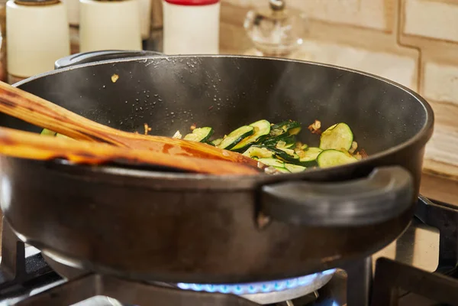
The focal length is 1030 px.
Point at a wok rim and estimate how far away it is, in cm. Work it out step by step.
Position in the image: (201, 177)
Opposite edges: (12, 85), (433, 122)
Size in the image = √((433 - 12)² + (122 - 85)²) = 423 px
True size ≈ 24.6 cm
Depth = focal length × true size / size in the image = 1030 × 24.6 / 423 = 59.9 cm
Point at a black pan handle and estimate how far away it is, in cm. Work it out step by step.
Position in the image: (341, 200)
Opposite edges: (262, 207), (413, 192)
Size in the image = √((413 - 262)² + (207 - 192)²) = 152 px
True size ≈ 8.1 cm
Depth = focal length × true size / size in the image = 1030 × 8.1 / 152 = 54.9 cm
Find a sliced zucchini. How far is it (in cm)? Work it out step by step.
Position in the image: (334, 158)
Opposite edges: (317, 159), (356, 158)
Size in the image = √((356 - 317)² + (159 - 158)²) = 39 px
True size ≈ 2.9 cm
Depth = focal length × true size / size in the image = 1030 × 2.9 / 39 = 76.6 cm
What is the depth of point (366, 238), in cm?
60.8
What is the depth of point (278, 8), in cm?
104.9
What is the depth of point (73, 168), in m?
0.570
